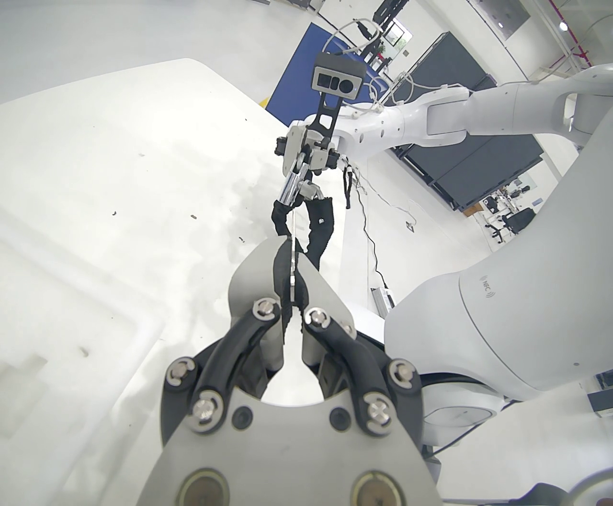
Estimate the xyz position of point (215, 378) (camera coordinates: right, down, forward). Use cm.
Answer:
(-2.2, 3.5, 6.5)

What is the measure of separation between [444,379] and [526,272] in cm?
21.1

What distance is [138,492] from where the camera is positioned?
171 mm

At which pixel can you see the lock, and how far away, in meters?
(289, 191), 0.253 meters

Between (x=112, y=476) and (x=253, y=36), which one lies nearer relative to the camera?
(x=112, y=476)

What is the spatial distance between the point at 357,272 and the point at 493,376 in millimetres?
1356

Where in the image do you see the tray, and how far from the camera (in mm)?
(72, 311), 185 mm

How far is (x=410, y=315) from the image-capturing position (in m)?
0.44

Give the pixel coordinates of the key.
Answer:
(293, 279)

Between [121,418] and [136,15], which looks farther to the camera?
[136,15]

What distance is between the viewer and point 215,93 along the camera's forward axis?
594mm

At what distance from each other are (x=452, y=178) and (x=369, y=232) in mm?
3001

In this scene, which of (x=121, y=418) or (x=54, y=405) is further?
(x=121, y=418)

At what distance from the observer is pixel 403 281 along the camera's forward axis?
196.8 centimetres

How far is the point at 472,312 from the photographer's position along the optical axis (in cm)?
33.1

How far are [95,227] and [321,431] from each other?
33.3 cm

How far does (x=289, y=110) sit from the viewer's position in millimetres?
1129

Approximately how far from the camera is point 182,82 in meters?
0.53

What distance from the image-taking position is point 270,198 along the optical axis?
0.49 meters

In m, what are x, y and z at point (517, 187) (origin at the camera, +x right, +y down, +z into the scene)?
(4.920, -1.505, 4.698)
